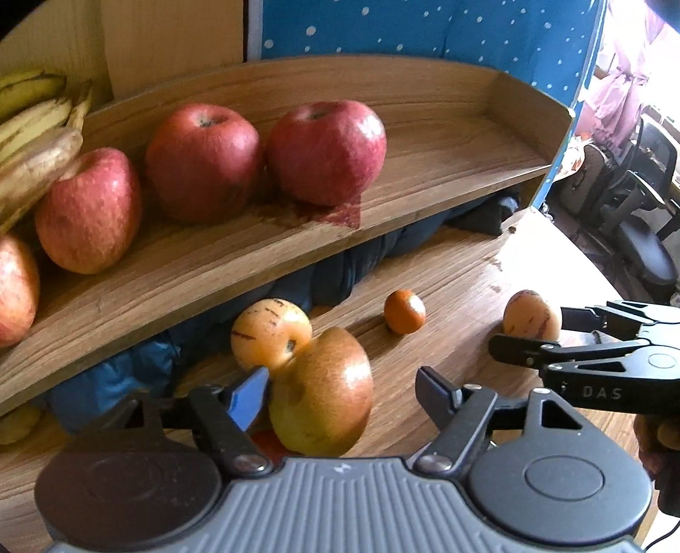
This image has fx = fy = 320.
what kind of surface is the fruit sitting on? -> it's sitting on wood-grain surfaces, a shelf and the tabletop below it.
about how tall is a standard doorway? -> around 2 meters
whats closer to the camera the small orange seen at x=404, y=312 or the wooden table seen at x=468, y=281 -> The small orange.
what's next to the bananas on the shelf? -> there are red apples next to the bananas.
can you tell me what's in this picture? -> a black gripper reaches toward some fruit below a wooden shelf holding red apples and bananas, while a second gripper on the right holds another piece of fruit.
